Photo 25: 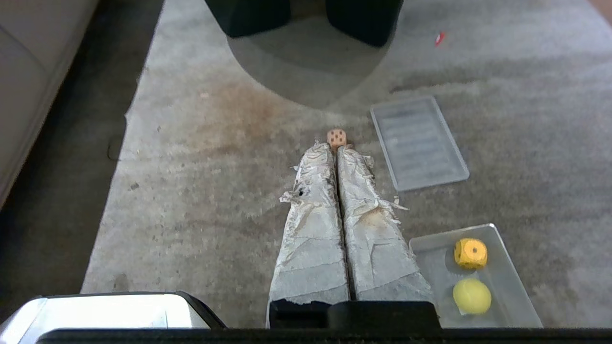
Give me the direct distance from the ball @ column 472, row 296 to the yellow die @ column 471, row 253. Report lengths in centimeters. 8.5 cm
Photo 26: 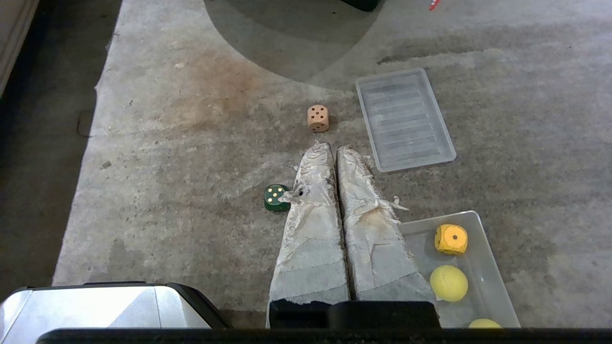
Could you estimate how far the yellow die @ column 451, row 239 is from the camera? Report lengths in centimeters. 59.4 cm
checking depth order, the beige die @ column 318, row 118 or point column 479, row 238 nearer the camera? point column 479, row 238
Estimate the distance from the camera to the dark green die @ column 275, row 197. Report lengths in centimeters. 66.5 cm
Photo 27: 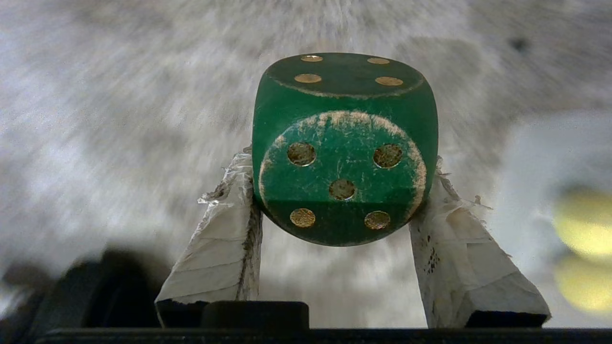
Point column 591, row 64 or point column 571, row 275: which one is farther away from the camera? point column 571, row 275
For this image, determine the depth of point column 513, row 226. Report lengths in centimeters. 36.4 cm
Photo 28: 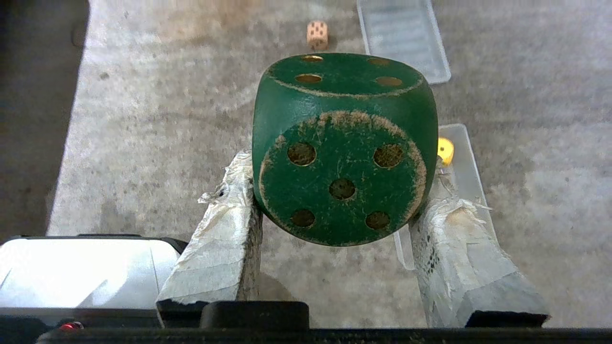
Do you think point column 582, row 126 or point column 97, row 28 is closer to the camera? point column 582, row 126
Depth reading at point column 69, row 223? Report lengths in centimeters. 70.1 cm
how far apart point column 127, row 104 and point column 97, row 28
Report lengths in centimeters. 26.6 cm
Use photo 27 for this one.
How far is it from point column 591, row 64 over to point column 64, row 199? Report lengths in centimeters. 58.2 cm
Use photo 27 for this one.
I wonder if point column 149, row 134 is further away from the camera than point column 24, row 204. no
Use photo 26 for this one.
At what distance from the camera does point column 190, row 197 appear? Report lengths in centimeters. 73.9 cm
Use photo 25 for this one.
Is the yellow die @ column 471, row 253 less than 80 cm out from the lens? yes
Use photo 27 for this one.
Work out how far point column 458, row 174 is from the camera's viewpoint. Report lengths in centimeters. 33.0 cm
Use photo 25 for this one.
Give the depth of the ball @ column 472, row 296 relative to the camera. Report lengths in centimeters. 57.0 cm
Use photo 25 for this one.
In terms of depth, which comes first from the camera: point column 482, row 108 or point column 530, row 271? point column 530, row 271
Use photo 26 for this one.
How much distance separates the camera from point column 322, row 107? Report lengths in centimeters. 74.2 cm
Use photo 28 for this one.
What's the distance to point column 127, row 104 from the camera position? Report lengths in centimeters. 76.6 cm
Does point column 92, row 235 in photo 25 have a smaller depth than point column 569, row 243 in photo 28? no
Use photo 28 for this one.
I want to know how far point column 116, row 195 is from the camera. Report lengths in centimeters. 71.0 cm
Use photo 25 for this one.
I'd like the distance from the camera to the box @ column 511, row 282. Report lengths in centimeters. 57.7 cm
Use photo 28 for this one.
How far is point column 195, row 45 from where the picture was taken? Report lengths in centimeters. 79.9 cm
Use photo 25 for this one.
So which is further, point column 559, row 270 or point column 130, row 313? point column 559, row 270
